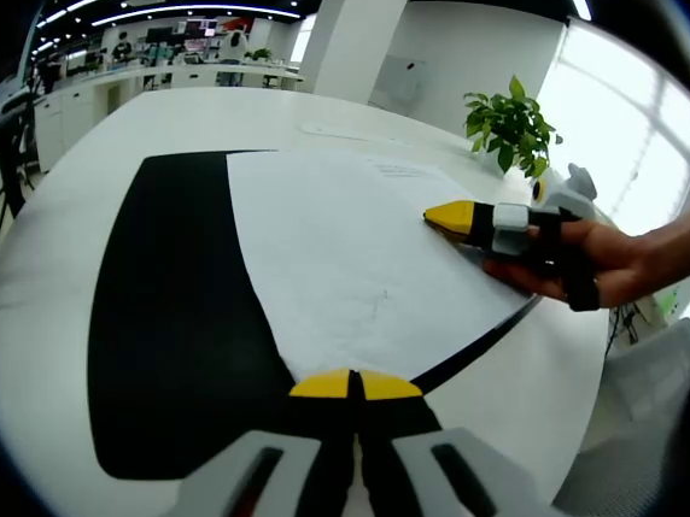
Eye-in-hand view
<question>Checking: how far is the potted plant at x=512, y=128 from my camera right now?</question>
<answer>64.3 cm</answer>
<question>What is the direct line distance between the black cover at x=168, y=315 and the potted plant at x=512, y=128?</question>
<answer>97.2 cm</answer>
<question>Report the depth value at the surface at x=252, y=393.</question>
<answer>10.3 cm</answer>
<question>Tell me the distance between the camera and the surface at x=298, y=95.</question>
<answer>77.2 cm</answer>
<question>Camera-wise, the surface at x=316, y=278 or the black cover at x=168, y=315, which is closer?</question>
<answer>the black cover at x=168, y=315</answer>
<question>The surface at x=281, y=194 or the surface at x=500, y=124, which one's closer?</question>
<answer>the surface at x=281, y=194</answer>
